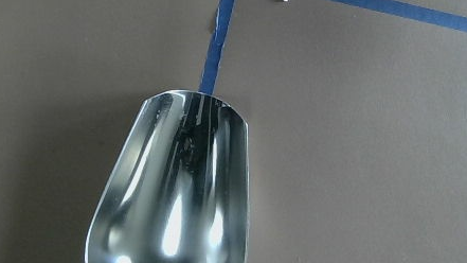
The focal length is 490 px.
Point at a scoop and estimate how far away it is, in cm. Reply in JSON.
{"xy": [165, 250], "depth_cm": 31.0}
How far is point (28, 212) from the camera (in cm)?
33.2
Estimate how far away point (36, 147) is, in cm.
33.5
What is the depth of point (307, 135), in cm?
33.9
